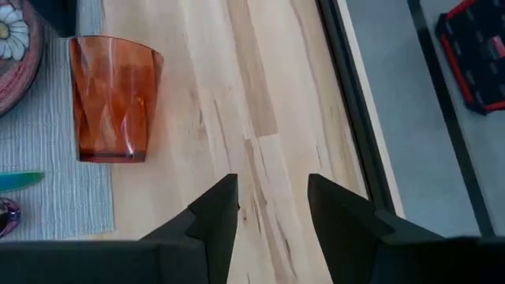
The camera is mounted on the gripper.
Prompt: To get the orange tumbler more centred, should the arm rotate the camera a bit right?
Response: No

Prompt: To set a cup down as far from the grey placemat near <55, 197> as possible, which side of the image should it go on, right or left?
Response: Right

